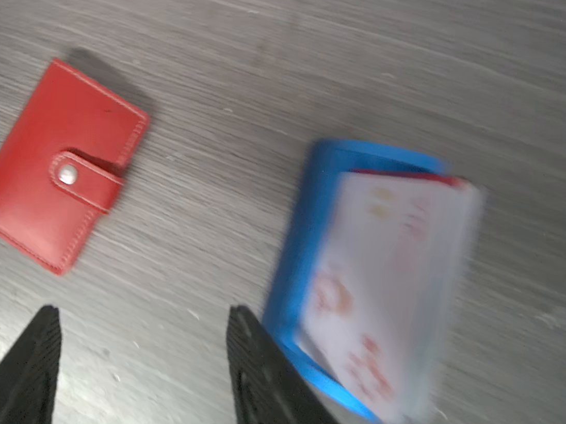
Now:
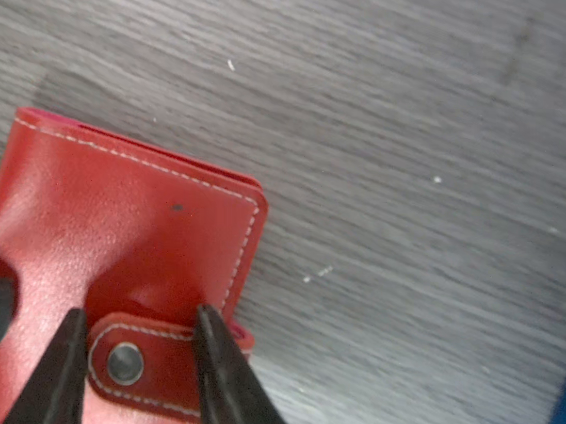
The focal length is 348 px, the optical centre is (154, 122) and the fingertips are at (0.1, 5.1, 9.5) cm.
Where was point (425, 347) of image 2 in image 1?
[225, 190]
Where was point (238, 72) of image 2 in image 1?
[139, 65]
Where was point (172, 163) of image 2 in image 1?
[109, 91]
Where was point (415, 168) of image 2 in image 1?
[217, 104]
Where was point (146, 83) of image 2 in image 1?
[98, 70]
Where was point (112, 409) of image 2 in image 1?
[59, 193]
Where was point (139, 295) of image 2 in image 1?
[81, 146]
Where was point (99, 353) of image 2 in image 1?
[58, 167]
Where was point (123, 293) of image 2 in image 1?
[74, 144]
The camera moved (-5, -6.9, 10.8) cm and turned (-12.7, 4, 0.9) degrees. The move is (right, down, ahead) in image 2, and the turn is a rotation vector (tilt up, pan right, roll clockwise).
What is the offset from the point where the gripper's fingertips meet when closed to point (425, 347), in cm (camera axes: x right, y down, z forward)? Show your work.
Same point in image 1: (225, 190)
Lens distortion: small
Corrected for the turn = (225, 190) rotated by (12.7, -4, -0.9) degrees = (199, 111)
Shift in y = 111 - 347 = -236 px
Pixels from centre = 111 - 122 = -11 px
Depth = (focal length * move down - pixels from centre * move ahead) / shift = (348 * (-6.9) - (-11) * 10.8) / (-236) = (-2401.2 - (-118.8)) / (-236) = -2282.4 / (-236) = 9.7 cm
Right of the camera ~ 7.6 cm
Down from the camera ~ 5.8 cm
Offset = (right, down, depth) - fingertips = (7.6, 5.8, 9.7) - (0.1, 5.1, 9.5) = (7.5, 0.7, 0.2) cm
Between the fingers? no
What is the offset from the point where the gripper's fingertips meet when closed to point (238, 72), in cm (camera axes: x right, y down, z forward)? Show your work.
Same point in image 1: (139, 65)
Lens distortion: small
Corrected for the turn = (139, 65) rotated by (12.7, -4, -0.9) degrees = (111, -19)
Shift in x = 111 - 238 = -127 px
Pixels from centre = 111 - 154 = -43 px
Depth = (focal length * move right - pixels from centre * move ahead) / shift = (348 * (-5) - (-43) * 10.8) / (-127) = (-1740 - (-464.4)) / (-127) = -1275.6 / (-127) = 10.0 cm
Right of the camera ~ 2.4 cm
Down from the camera ~ -1.3 cm
Offset = (right, down, depth) - fingertips = (2.4, -1.3, 10.0) - (0.1, 5.1, 9.5) = (2.3, -6.4, 0.5) cm
Between the fingers? no
